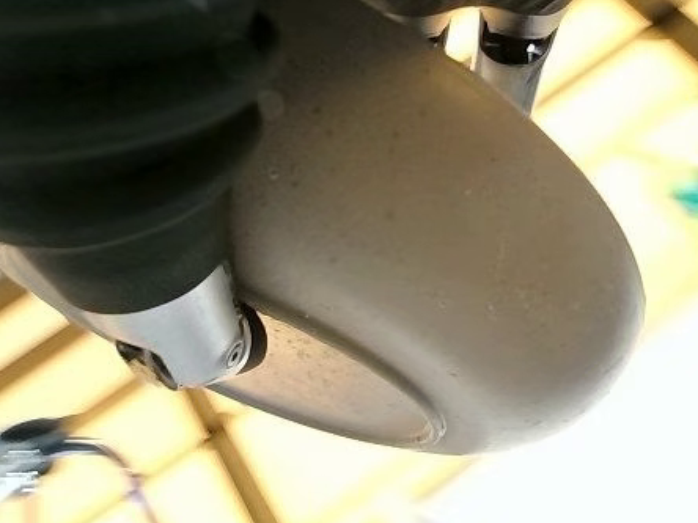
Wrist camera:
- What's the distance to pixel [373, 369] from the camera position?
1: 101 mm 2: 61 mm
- 1
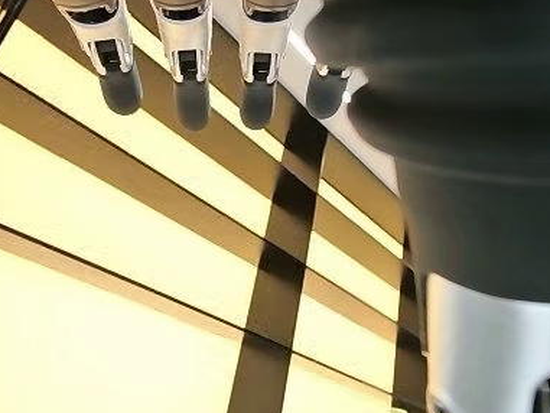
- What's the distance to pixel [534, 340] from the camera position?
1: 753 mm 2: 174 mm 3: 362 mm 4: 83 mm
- 4
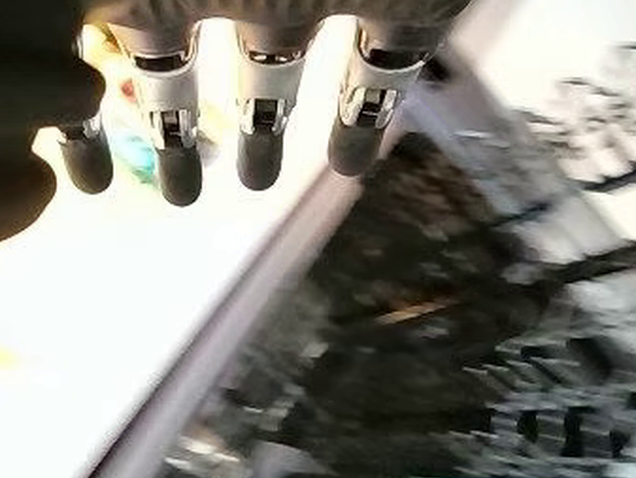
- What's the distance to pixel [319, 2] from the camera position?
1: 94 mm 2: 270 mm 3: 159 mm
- 1
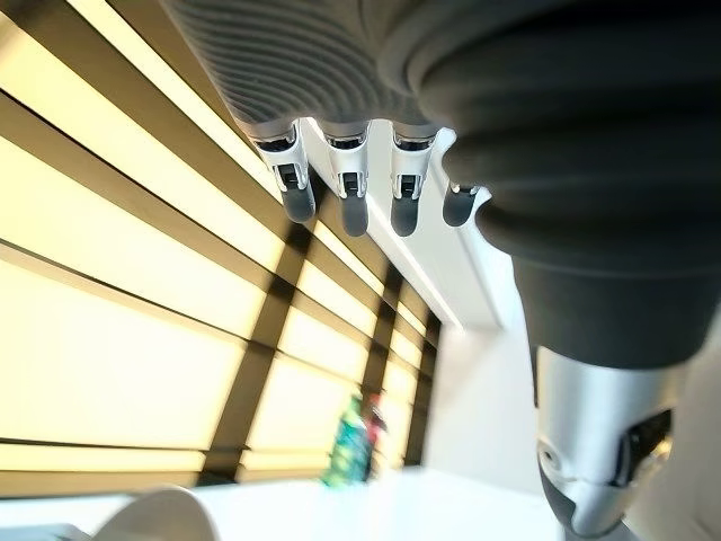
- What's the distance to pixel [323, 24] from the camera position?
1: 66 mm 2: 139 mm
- 1
